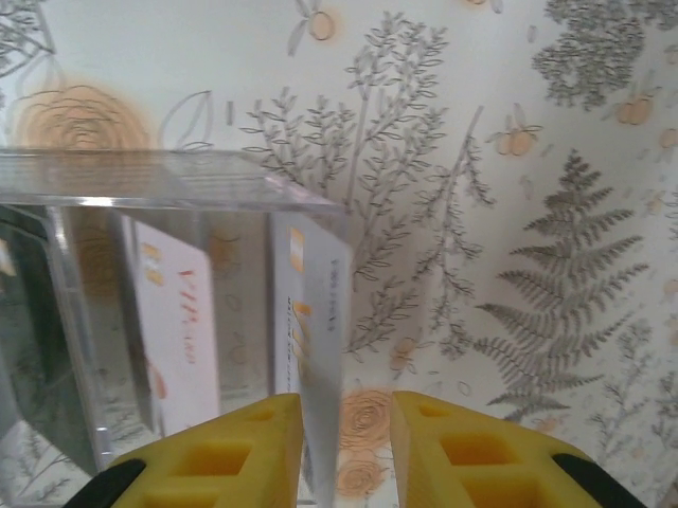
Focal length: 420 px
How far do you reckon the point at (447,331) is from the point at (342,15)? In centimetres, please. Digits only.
14.5

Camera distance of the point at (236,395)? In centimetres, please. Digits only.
18.7

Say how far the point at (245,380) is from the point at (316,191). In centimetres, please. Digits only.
9.1

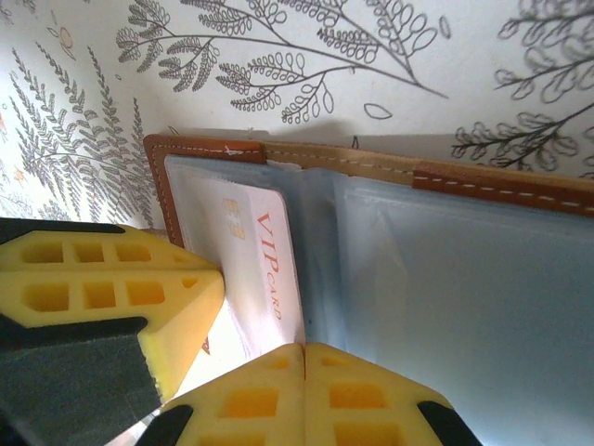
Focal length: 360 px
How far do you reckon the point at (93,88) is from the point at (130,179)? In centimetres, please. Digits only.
3.9

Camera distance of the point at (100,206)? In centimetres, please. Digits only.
18.8

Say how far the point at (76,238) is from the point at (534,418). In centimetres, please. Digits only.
13.1

